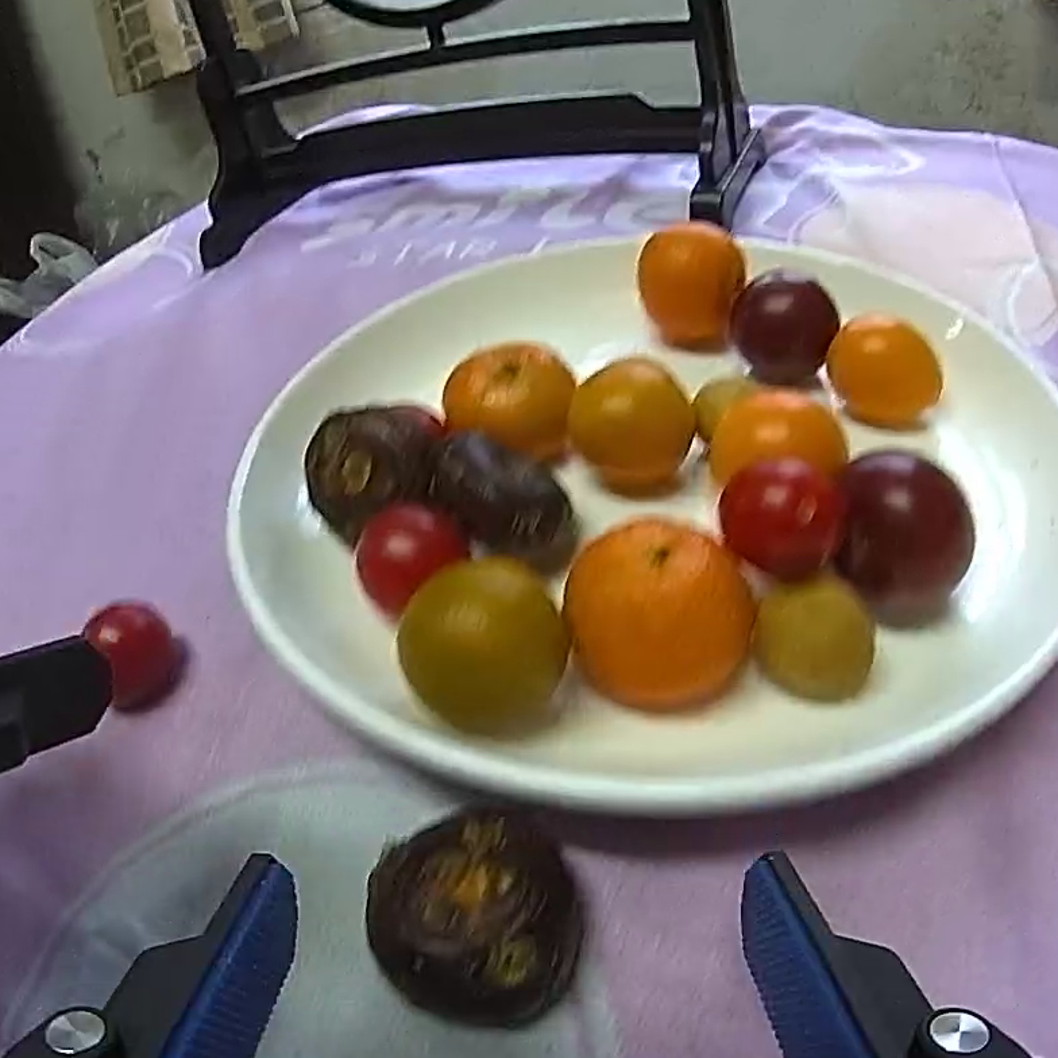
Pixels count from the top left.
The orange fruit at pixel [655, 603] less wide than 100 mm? Yep
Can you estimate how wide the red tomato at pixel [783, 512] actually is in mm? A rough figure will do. 29 mm
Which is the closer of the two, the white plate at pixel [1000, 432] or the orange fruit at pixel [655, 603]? The orange fruit
